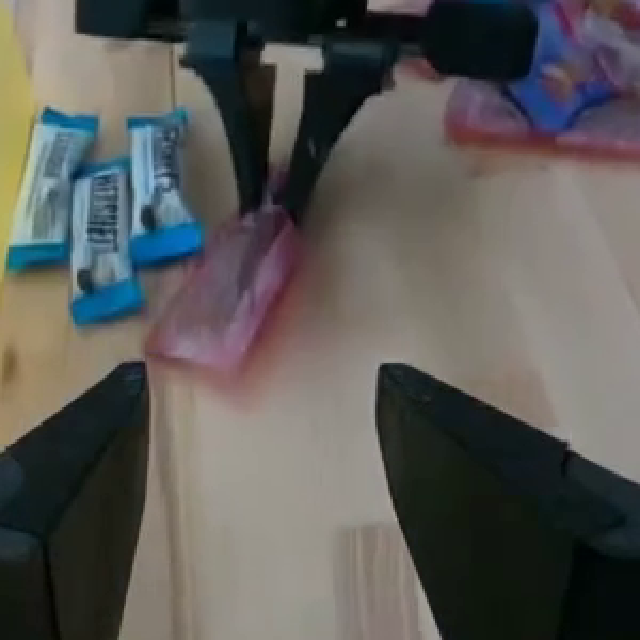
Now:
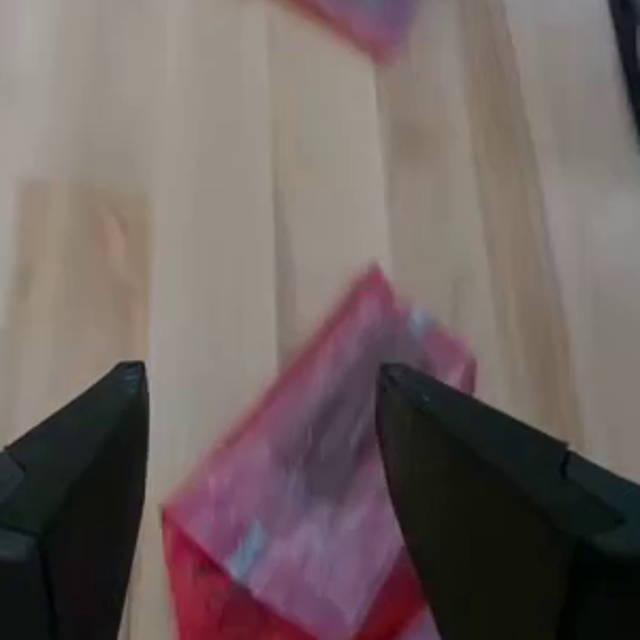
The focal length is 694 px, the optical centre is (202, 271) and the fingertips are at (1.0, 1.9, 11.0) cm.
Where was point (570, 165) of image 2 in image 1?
out of view
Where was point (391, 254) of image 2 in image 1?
out of view
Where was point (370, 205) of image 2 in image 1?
out of view
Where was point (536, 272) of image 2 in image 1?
out of view
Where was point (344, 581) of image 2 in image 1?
out of view
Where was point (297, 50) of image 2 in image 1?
[615, 195]
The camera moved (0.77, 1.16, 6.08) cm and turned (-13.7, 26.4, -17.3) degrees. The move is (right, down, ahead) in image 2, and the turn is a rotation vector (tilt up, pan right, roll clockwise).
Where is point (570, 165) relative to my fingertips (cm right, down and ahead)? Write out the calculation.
Match in image 1: out of view, so can't triangulate
Estimated depth ≈ 29.9 cm
Right of the camera = (x - centre x) × depth / focal length = (570 - 202) × 29.9 / 694 = 15.9 cm
Down from the camera = (y - centre y) × depth / focal length = (165 - 271) × 29.9 / 694 = -4.6 cm
Offset = (right, down, depth) - fingertips = (15.9, -4.6, 29.9) - (1.0, 1.9, 11.0) = (14.9, -6.5, 18.9) cm
If I closed now, would that point be between the fingertips? no
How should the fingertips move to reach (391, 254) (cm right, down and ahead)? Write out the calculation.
Match in image 1: out of view, so can't triangulate
Estimated depth ≈ 25.4 cm
Right of the camera = (x - centre x) × depth / focal length = (391 - 202) × 25.4 / 694 = 6.9 cm
Down from the camera = (y - centre y) × depth / focal length = (254 - 271) × 25.4 / 694 = -0.6 cm
Offset = (right, down, depth) - fingertips = (6.9, -0.6, 25.4) - (1.0, 1.9, 11.0) = (5.9, -2.5, 14.4) cm
If I closed now, would that point be between the fingertips? no
